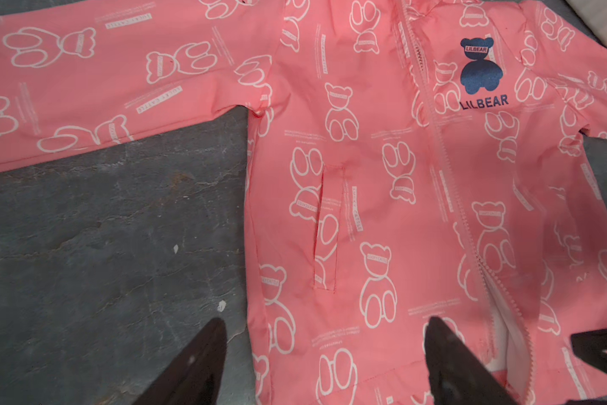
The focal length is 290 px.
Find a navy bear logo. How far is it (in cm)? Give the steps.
Pixel: (481, 73)
Opposite edges: (479, 37), (482, 86)
Size in the image = √((482 − 479)² + (86 − 37)²) = 49 px
True size ≈ 5.9 cm
Depth = focal length × true size ÷ size in the image = 290 × 5.9 ÷ 49 = 34.9 cm
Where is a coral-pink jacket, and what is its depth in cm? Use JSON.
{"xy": [422, 98], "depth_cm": 31.9}
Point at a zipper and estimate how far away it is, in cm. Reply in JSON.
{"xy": [490, 278], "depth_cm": 27.4}
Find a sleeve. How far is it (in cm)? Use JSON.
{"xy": [51, 83], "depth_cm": 25.0}
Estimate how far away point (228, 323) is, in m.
0.232
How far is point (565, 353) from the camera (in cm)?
26.8
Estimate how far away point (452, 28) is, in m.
0.356
